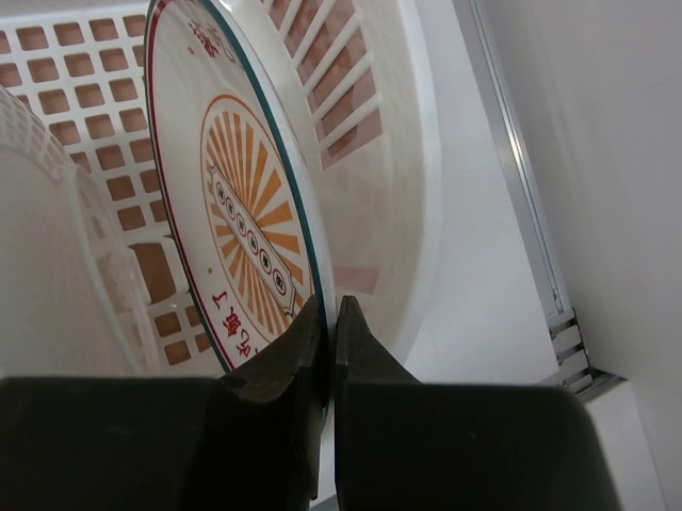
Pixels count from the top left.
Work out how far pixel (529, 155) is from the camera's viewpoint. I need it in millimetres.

Around 433 millimetres.

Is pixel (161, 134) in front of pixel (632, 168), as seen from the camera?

Yes.

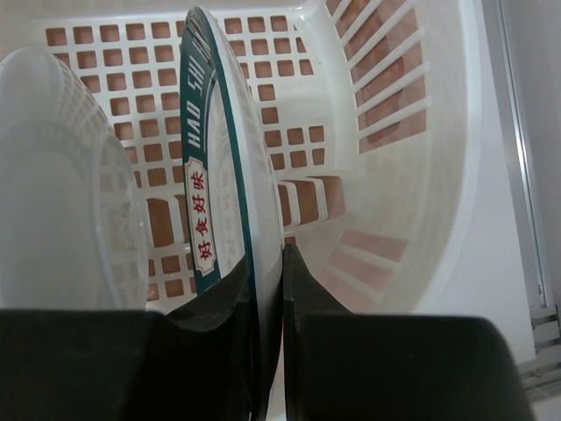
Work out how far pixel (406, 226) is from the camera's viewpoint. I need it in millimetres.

Around 223 millimetres.

